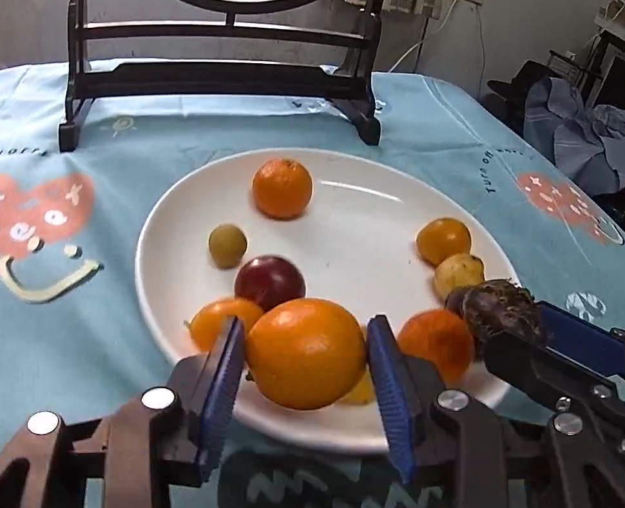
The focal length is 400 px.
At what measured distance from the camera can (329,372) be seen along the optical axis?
115 millimetres

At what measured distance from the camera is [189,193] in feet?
0.880

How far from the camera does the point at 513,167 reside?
0.460 m

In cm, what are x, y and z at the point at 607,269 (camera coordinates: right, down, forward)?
(31.8, 2.4, 34.0)

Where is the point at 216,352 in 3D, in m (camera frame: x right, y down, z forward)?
(-0.026, 0.027, 0.102)

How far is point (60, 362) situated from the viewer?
18.0 centimetres

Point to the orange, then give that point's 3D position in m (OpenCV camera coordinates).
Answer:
[306, 354], at (-0.002, 0.029, 0.113)

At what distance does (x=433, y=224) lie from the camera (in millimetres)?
287

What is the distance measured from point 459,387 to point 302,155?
22.4 cm

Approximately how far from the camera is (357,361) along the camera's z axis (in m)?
0.120

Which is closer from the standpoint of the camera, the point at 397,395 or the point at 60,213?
the point at 397,395

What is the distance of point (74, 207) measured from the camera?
0.266 m

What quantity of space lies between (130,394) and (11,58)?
1064 mm

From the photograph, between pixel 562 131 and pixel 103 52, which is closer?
pixel 103 52

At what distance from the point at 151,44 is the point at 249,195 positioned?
0.823 metres

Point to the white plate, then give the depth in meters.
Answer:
[344,226], 0.315 meters

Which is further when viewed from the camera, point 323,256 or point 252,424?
point 323,256

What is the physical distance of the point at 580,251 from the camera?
352mm

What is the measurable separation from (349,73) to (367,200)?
24.2cm
